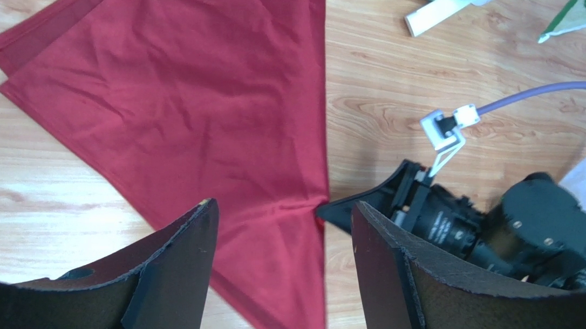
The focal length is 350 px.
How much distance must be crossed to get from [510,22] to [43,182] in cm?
70.4

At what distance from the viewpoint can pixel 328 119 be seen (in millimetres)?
433

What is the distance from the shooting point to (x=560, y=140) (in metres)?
0.645

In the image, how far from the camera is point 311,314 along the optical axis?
412mm

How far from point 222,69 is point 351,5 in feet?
0.656

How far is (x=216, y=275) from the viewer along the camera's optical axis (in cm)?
36.6

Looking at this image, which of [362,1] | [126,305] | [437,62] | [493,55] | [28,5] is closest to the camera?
[126,305]

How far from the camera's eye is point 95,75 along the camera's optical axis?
32.3cm

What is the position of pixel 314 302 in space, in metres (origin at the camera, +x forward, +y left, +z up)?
(0.415, -0.025, -0.164)

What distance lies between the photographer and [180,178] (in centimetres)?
35.2

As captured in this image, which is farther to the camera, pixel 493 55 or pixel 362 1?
pixel 493 55

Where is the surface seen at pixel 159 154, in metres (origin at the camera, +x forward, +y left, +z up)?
(0.345, 0.132, 0.010)

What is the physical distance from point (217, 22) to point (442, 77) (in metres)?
0.336

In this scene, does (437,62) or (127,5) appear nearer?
(127,5)

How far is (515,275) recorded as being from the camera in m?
0.312

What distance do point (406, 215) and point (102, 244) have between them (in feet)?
0.948

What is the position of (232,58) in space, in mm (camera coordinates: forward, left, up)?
(381, 66, 116)

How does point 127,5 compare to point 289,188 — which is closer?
point 127,5

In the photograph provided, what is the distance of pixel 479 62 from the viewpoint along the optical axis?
21.90 inches

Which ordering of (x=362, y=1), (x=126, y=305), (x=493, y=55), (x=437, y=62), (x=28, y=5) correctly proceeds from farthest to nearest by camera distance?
(x=493, y=55), (x=437, y=62), (x=362, y=1), (x=28, y=5), (x=126, y=305)

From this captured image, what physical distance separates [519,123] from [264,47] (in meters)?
0.466

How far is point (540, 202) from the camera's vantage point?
0.877 ft

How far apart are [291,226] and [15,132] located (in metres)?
0.280
